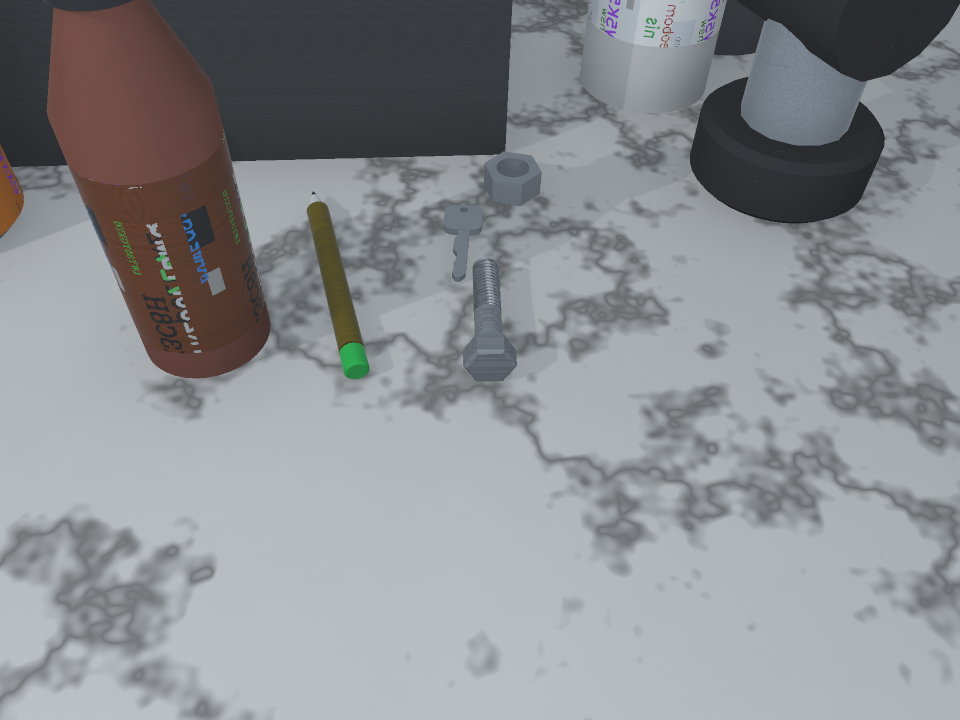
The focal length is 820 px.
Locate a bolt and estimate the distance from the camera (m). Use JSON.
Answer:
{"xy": [489, 338], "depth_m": 0.324}

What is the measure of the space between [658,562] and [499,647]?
0.206 ft

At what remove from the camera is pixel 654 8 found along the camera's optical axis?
1.407ft

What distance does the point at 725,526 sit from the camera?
290 millimetres

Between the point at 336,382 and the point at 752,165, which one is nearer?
the point at 336,382

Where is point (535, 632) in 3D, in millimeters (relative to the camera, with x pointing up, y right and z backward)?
(-88, 18, -263)

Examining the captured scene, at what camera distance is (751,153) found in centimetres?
38.8

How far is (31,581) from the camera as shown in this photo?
0.892 feet

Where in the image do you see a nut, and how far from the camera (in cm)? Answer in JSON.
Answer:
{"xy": [515, 186], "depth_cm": 40.4}

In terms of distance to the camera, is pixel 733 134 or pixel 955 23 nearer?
pixel 733 134

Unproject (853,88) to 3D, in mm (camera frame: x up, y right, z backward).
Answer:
(124, 170, -373)

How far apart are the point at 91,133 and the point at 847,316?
0.308 m

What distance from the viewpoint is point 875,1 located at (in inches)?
12.77

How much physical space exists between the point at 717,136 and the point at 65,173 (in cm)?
33.3

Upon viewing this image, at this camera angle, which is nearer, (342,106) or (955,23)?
(342,106)

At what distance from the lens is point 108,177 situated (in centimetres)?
26.0

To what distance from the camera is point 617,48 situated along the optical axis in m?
0.453

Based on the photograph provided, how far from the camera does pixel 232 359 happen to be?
1.088 ft

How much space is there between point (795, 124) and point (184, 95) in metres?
0.274
